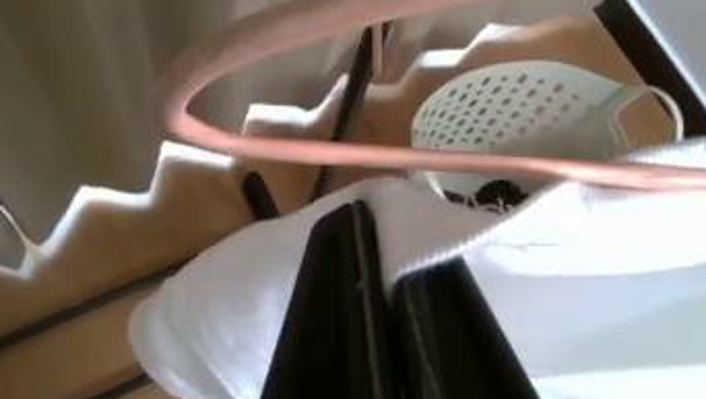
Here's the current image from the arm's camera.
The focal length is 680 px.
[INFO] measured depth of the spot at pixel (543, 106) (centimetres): 120
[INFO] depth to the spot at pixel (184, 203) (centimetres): 131
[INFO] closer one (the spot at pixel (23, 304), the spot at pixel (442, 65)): spot at pixel (23, 304)
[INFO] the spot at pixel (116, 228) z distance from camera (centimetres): 127
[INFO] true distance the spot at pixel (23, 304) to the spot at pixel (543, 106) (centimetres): 98
